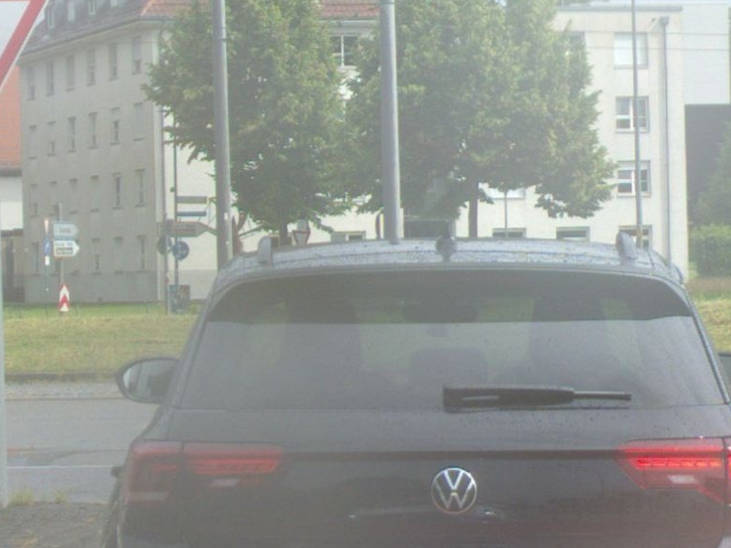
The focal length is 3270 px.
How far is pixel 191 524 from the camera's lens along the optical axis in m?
7.63

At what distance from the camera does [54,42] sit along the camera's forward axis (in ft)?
59.4

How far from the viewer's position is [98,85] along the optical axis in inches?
712

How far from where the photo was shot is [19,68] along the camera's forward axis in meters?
18.1

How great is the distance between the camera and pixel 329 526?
7.58 metres

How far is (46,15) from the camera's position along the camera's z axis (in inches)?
713

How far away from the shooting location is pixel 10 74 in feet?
59.2

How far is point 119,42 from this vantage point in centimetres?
1808
